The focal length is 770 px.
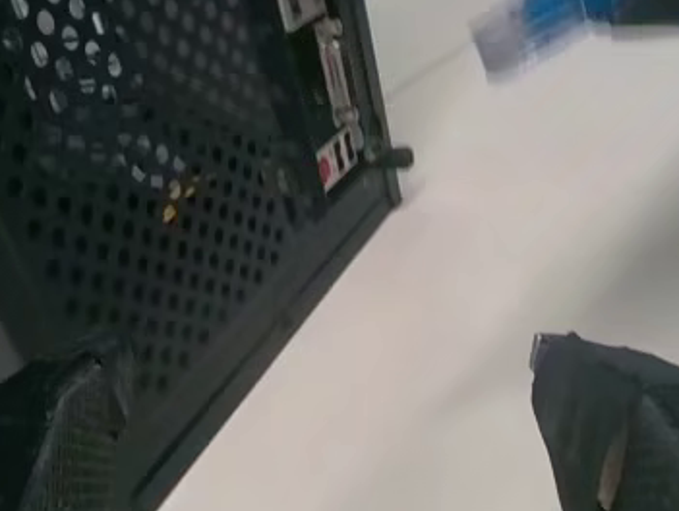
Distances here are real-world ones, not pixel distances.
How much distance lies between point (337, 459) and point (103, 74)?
4.58 inches

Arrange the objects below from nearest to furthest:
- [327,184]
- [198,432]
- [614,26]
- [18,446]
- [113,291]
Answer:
[18,446] < [614,26] < [113,291] < [198,432] < [327,184]

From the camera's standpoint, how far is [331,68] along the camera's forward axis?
273 mm

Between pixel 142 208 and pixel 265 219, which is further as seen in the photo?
pixel 265 219

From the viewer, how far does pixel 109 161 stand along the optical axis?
181 mm

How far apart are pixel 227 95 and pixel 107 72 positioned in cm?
4.8

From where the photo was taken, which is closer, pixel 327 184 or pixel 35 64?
pixel 35 64

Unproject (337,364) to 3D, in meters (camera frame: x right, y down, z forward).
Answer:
(-0.001, 0.035, 0.244)

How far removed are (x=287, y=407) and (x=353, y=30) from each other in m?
0.14

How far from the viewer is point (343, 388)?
0.763 feet

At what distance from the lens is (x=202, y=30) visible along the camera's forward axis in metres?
0.21

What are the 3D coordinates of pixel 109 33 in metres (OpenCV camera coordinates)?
(-0.055, -0.052, 0.180)

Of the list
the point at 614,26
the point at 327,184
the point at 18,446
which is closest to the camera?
the point at 18,446

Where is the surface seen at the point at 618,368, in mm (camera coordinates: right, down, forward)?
(30, 12, 84)

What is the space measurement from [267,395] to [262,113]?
88mm

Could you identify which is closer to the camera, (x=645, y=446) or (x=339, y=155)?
(x=645, y=446)

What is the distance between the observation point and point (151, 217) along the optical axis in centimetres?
19.6

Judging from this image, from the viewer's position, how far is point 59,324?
16.8cm

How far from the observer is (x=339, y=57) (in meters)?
0.27

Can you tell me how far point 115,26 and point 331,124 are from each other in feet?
0.36

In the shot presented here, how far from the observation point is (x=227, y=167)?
0.733 ft

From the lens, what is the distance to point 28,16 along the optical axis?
159 millimetres

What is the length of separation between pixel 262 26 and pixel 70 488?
7.33 inches
